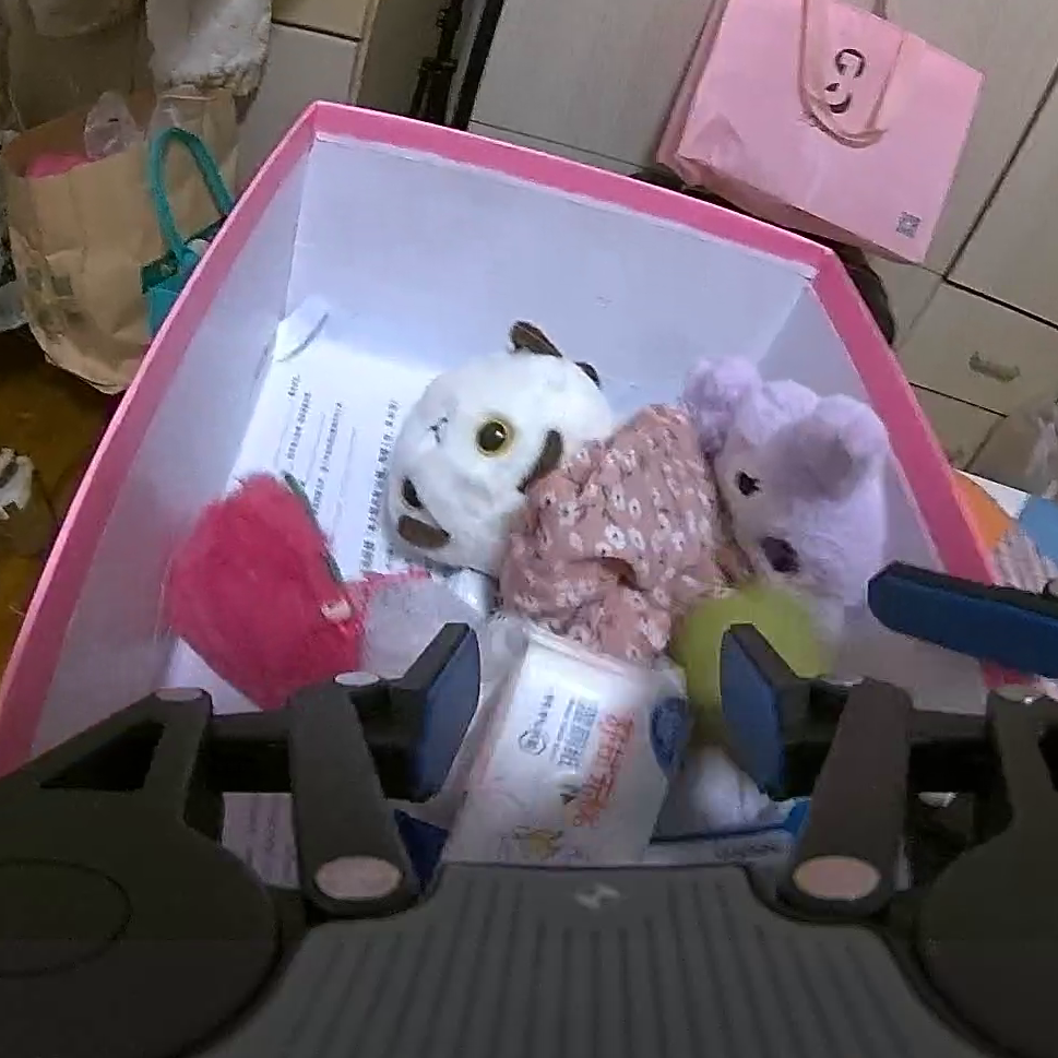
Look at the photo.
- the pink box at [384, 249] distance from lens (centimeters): 29.4
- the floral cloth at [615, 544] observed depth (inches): 8.0
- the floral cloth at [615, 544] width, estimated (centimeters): 6.1
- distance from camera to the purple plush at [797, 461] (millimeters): 211
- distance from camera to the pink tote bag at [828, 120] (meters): 0.819
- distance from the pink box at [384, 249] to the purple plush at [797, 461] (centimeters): 17.5
